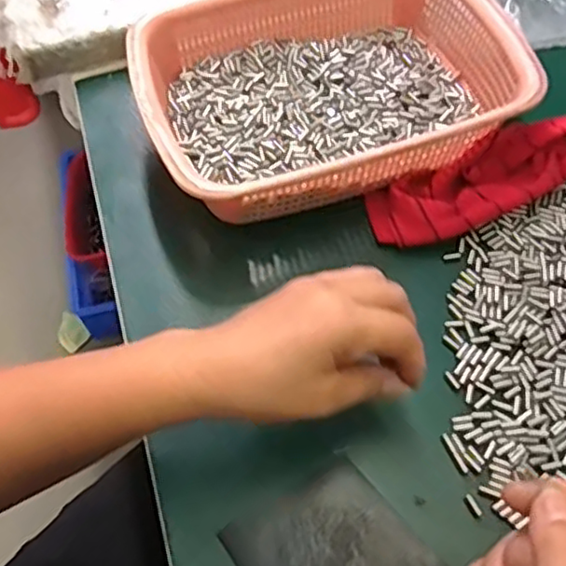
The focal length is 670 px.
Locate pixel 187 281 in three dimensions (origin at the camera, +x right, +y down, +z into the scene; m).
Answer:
(-0.073, -0.002, 0.509)

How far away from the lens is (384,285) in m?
0.38

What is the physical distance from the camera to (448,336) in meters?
0.46

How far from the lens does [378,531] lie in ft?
1.31

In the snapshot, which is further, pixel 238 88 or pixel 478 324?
pixel 238 88

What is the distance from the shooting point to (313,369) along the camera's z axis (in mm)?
347

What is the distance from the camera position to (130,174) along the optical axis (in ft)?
1.81

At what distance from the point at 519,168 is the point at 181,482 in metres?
0.34

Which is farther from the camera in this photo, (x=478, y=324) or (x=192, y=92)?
(x=192, y=92)

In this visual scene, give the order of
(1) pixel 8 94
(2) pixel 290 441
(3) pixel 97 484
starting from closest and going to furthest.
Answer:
(2) pixel 290 441
(3) pixel 97 484
(1) pixel 8 94

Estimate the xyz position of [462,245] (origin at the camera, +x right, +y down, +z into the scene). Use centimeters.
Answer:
(13.5, -2.8, 49.9)

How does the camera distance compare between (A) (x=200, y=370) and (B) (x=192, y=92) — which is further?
(B) (x=192, y=92)

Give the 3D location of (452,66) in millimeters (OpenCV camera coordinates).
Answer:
(152, -194, 589)

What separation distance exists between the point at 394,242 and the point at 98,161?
0.844 feet

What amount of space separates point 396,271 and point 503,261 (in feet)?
0.26

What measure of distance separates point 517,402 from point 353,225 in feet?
0.57

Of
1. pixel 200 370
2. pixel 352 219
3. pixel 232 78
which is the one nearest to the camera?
pixel 200 370

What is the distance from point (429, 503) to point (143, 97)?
1.118ft

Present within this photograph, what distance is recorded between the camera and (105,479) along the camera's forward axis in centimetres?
63.1

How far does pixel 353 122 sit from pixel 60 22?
0.944 feet

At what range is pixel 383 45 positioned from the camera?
23.68 inches

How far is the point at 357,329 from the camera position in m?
0.35

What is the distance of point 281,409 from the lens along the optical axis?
1.147 ft
